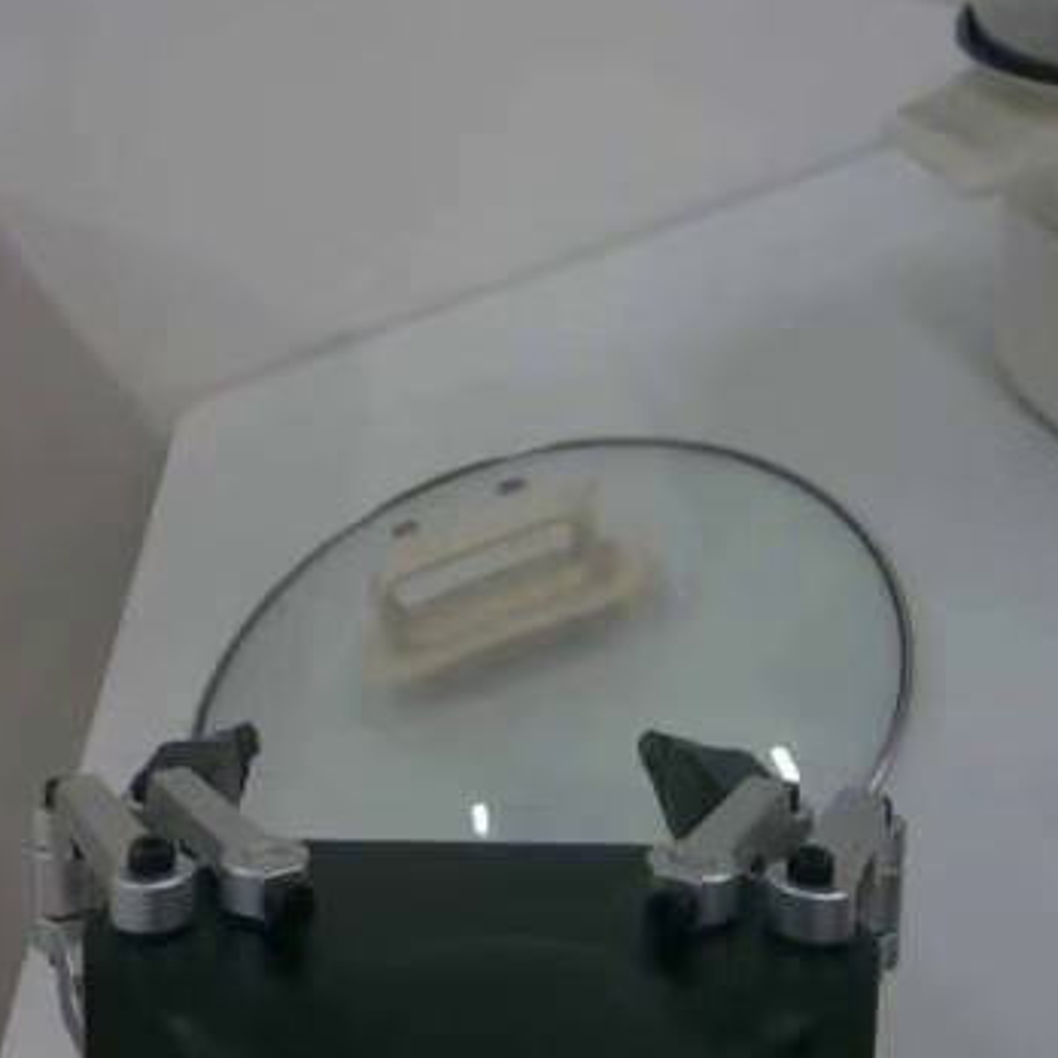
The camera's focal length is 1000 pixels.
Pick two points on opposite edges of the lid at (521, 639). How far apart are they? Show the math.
Real size ≈ 28.1 cm
Edge pixels: (235, 639), (907, 639)
Size in pixels = 907 - 235 = 672 px
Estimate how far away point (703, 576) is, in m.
0.397
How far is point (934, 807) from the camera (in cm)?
29.5
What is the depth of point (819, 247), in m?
0.575
